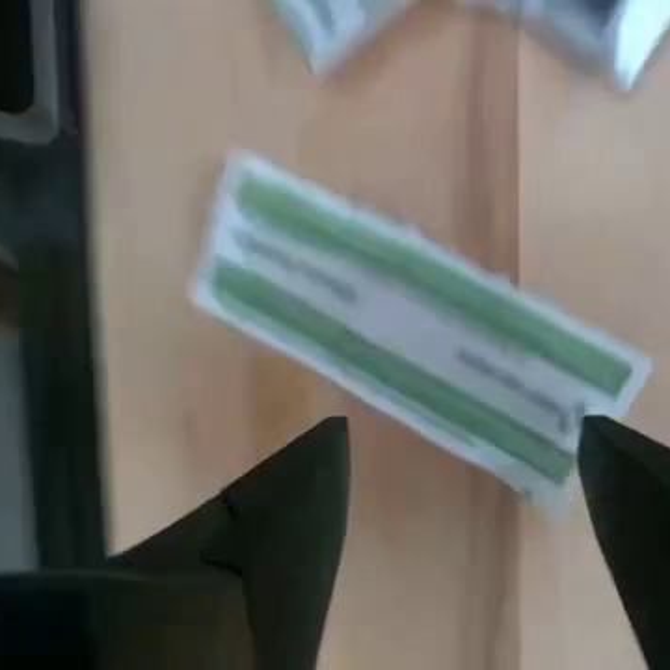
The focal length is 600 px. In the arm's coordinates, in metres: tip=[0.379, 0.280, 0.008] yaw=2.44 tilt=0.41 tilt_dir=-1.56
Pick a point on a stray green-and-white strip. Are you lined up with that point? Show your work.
Stray green-and-white strip: at (415, 348)
Spot straight below the gripper: (479, 426)
Error right in the picture ≈ -0.012 m
Error up in the picture ≈ 0.015 m
Picture right, in the arm's axes = (cos(yaw), sin(yaw)) = (cos(2.44), sin(2.44)) = (-0.764, 0.645)
Picture up, in the arm's axes = (-sin(yaw), cos(yaw)) = (-0.645, -0.764)
Move = error right * picture right + error up * picture up = -0.012 * (-0.764, 0.645) + 0.015 * (-0.645, -0.764) = (-0.001, -0.019) m
Target = tip + move = (0.379, 0.280) + (-0.001, -0.019) = (0.378, 0.261) m
Length of the move = sqrt((-0.001)^2 + (-0.019)^2) = 0.019 m
Lined up (within 0.02 m)? 0.019 < 0.02, so yes
